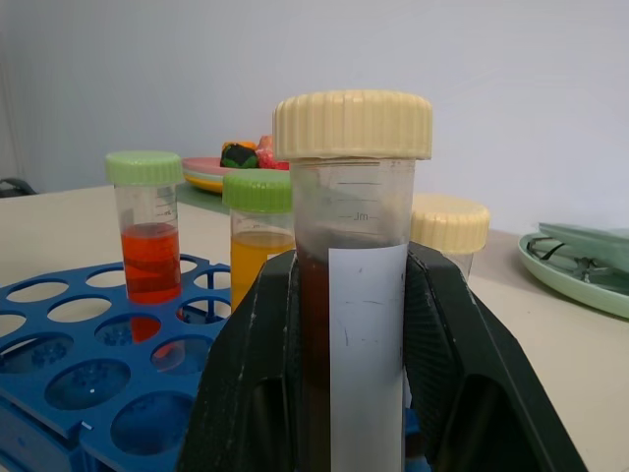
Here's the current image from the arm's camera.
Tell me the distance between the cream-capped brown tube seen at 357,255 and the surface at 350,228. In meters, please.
It's about 0.005 meters.

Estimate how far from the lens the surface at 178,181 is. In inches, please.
Maybe 7.8 inches.

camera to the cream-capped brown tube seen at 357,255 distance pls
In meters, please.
It's 0.074 meters away.

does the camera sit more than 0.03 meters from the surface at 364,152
yes

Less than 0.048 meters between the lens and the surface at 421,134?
no

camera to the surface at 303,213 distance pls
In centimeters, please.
The surface at 303,213 sits about 8.0 centimeters away.

